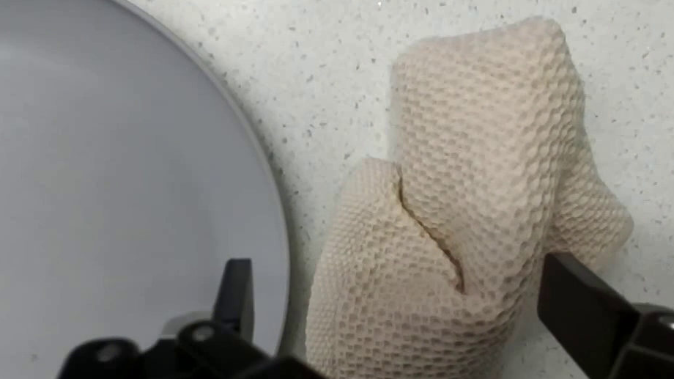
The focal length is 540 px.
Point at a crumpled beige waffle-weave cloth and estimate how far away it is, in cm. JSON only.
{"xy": [475, 179], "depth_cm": 20.6}
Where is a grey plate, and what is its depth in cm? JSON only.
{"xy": [42, 179], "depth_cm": 23.9}
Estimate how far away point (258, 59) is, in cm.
24.9
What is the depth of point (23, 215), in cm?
24.1
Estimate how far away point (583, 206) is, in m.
0.23
